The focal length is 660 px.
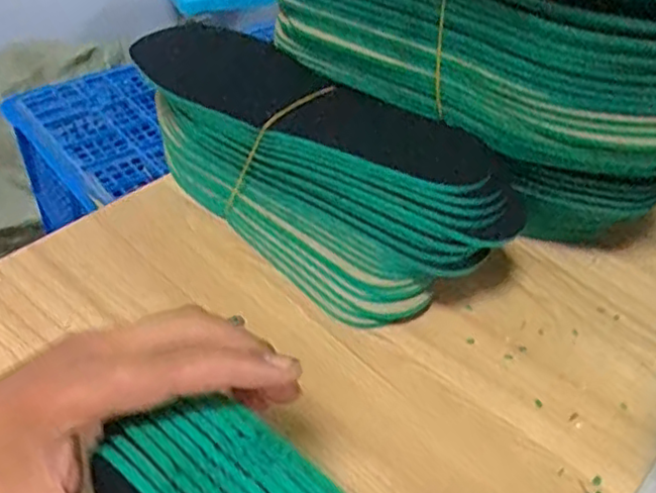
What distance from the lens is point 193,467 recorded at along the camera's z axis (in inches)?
9.01

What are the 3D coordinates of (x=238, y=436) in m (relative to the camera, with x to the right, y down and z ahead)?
(-0.032, 0.069, 0.239)

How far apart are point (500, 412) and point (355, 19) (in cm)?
24.6

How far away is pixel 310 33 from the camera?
0.435 metres

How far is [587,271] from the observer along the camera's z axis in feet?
1.472

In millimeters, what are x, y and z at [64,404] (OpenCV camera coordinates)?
(-92, 55, 230)

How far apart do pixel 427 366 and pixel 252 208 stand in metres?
0.152

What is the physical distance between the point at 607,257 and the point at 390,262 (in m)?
0.176

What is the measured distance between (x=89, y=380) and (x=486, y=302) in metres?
0.264

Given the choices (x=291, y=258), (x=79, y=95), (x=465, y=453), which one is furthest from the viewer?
(x=79, y=95)

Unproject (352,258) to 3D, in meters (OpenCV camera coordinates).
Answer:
(0.015, 0.007, 0.398)

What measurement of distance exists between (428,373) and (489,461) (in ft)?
0.200

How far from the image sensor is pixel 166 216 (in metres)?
0.461

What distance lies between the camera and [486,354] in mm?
391

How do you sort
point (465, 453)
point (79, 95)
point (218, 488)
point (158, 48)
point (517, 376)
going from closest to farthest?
point (218, 488) → point (465, 453) → point (517, 376) → point (158, 48) → point (79, 95)

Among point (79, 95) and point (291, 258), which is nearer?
point (291, 258)

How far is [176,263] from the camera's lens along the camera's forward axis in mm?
439

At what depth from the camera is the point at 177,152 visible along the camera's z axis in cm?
48.2

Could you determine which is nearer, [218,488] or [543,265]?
[218,488]

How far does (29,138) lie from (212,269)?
0.740 meters

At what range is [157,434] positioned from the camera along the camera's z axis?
24.0 centimetres

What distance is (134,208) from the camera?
46.5 centimetres

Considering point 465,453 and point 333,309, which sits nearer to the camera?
point 465,453
